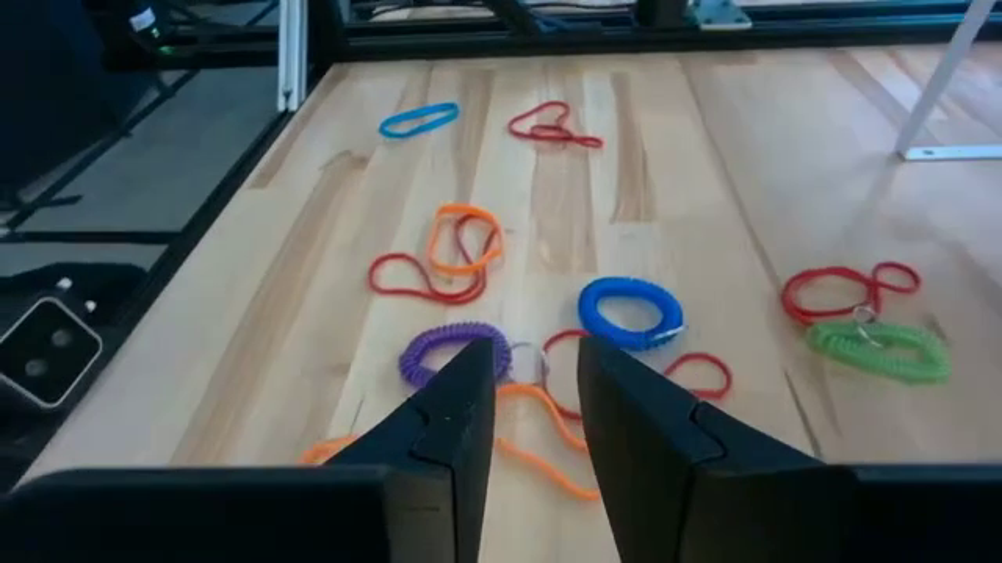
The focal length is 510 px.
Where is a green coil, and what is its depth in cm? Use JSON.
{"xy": [836, 338], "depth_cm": 25.8}
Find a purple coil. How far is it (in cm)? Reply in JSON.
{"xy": [443, 335], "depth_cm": 27.8}
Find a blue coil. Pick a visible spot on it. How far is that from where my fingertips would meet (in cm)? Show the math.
Where the fingertips would meet: pixel (547, 366), depth ≈ 10.9 cm
Blue coil: pixel (631, 288), depth ≈ 28.7 cm
Forward = object depth − fingertip depth = 28.7 − 10.9 = 17.8 cm
Right of the fingertips ≈ 6.5 cm
Down from the fingertips ≈ -1.4 cm
Distance = √(forward² + right² + down²) = √(17.8² + 6.5² + (-1.4)²) = 19.0 cm
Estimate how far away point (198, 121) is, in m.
0.490
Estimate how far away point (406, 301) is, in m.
0.301
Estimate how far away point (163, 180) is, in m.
0.415
